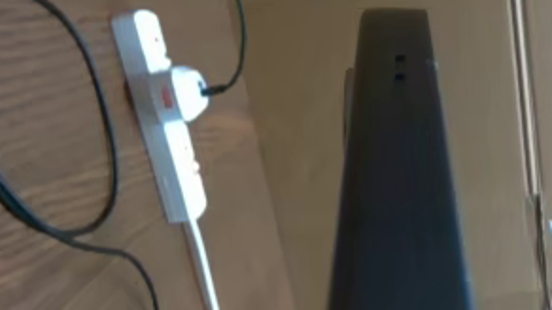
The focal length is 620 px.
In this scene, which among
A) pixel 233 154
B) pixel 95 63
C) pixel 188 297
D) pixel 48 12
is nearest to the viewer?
pixel 48 12

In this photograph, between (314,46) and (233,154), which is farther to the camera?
(314,46)

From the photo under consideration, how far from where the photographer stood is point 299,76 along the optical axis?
1018 mm

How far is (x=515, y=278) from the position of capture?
99.9cm

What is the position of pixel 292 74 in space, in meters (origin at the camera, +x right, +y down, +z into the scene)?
(0.031, -0.127, 1.021)

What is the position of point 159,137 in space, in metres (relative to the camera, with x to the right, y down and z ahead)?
(-0.108, -0.015, 0.636)

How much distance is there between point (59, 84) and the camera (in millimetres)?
523

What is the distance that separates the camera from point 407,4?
96.0cm

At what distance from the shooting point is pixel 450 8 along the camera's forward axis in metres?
0.95

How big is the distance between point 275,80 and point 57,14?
51.9 centimetres

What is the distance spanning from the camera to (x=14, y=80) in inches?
18.46

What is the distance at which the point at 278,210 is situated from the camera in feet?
3.49

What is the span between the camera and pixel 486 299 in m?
1.02

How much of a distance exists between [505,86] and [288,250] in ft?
1.50

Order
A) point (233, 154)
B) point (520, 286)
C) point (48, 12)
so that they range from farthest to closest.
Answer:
1. point (520, 286)
2. point (233, 154)
3. point (48, 12)

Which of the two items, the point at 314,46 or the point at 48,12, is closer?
the point at 48,12

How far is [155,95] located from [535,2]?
61.4 cm

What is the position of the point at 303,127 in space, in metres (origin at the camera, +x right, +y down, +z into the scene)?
(0.049, -0.043, 1.031)

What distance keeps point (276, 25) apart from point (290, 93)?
0.11m

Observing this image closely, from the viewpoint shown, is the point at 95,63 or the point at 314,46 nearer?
the point at 95,63

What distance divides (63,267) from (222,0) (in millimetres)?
592

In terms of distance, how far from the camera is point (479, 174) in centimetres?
98.1

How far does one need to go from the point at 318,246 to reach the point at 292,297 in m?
0.10
